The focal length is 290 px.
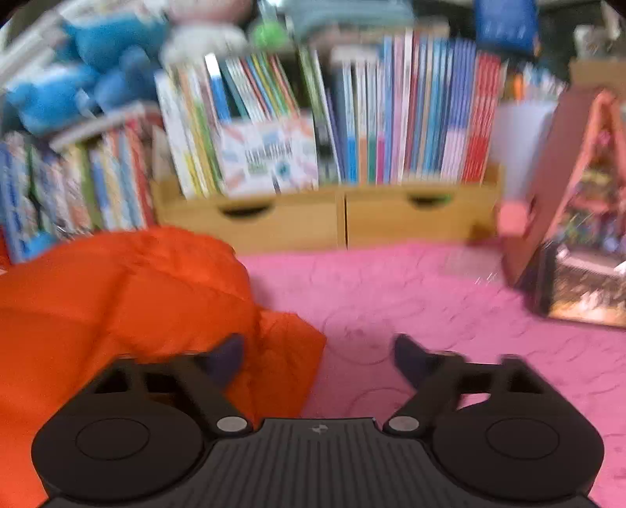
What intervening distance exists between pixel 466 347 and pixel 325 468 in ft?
0.604

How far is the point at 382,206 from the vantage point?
1.171 ft

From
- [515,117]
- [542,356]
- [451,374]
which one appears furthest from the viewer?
[515,117]

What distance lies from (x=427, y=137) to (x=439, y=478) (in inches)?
16.53

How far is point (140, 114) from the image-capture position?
0.972 feet

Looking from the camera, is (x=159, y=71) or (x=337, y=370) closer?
(x=337, y=370)

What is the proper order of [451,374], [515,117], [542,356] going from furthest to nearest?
[515,117] > [542,356] > [451,374]

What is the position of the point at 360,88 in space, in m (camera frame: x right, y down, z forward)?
(0.052, -0.230, 0.319)

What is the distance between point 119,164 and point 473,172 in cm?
53.2

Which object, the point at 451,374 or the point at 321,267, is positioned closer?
the point at 451,374

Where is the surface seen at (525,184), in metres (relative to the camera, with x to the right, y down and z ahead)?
(0.260, -0.108, 0.293)

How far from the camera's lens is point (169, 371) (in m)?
0.076

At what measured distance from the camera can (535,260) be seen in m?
0.229

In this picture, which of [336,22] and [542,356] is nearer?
[542,356]

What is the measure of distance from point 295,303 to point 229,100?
306mm

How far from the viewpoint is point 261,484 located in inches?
1.53

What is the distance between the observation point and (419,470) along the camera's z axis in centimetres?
4.2

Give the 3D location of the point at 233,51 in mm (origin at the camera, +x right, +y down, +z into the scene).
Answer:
(-126, -319, 328)

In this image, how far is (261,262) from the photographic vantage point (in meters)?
0.353

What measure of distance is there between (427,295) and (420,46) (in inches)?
13.58

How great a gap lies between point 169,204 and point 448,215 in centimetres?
37.4

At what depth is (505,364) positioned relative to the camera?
0.078m

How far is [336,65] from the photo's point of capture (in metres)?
0.314
